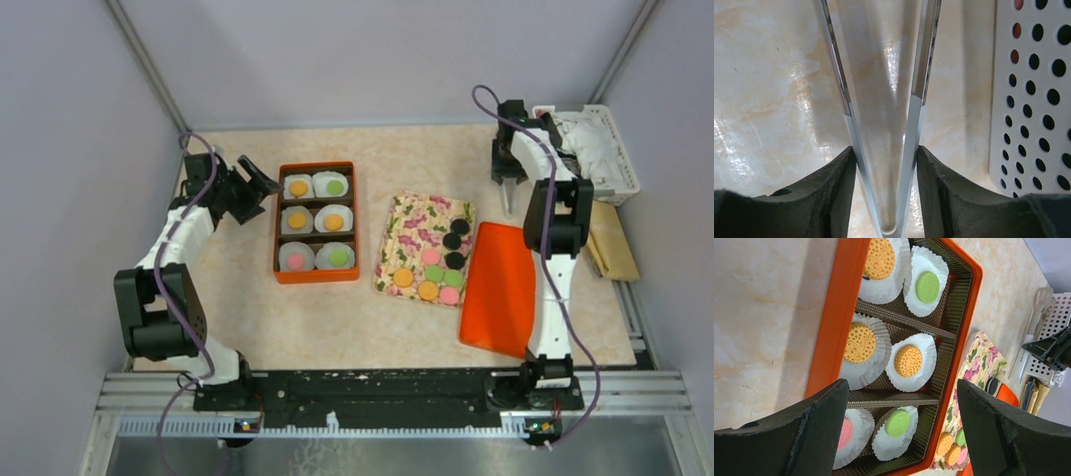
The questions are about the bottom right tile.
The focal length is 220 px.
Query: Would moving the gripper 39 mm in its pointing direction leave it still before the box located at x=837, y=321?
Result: Yep
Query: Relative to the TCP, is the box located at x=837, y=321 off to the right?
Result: Nope
